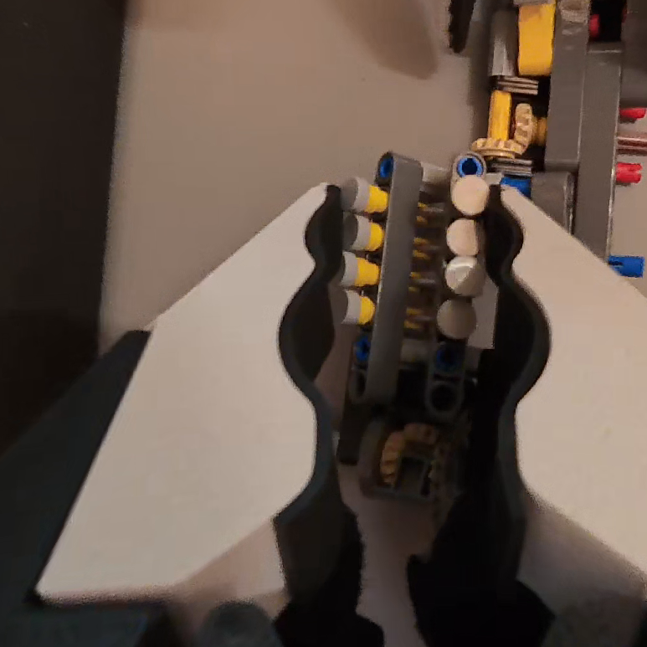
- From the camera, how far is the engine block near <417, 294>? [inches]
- It's about 5.9 in away.
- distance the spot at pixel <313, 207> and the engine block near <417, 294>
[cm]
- Roughly 3.9 cm.
